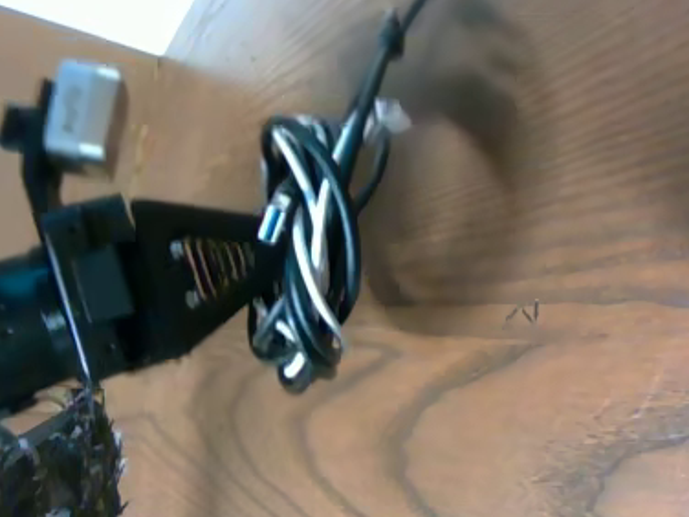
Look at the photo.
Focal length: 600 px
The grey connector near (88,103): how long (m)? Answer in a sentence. I'd say 0.044 m.
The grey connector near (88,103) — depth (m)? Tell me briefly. 0.240 m.
